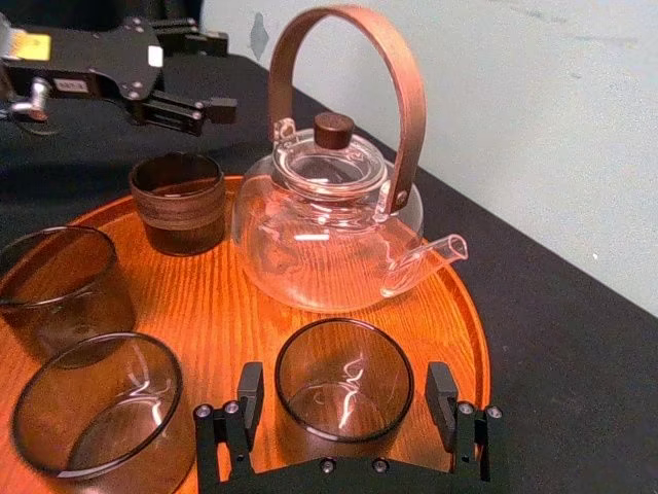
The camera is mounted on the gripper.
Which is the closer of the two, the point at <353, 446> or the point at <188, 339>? The point at <353, 446>
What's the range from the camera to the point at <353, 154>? 27.6 cm
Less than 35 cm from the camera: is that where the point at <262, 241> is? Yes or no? Yes
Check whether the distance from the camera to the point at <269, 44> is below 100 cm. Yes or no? Yes
